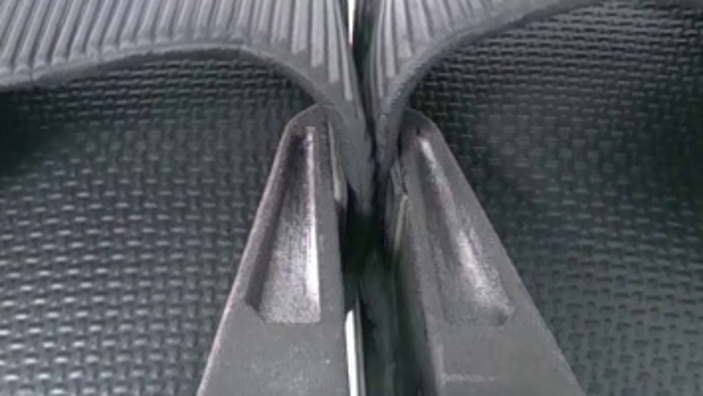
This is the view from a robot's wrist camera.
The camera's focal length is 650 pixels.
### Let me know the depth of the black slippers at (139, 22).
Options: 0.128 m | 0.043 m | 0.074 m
0.074 m

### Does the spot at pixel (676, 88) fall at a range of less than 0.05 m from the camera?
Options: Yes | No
No

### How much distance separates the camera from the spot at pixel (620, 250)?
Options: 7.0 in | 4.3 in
4.3 in

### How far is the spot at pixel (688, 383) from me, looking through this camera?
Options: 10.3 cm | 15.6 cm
10.3 cm

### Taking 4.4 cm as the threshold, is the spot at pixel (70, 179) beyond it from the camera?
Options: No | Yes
Yes

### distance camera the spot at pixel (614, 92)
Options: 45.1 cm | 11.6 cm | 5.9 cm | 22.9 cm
11.6 cm

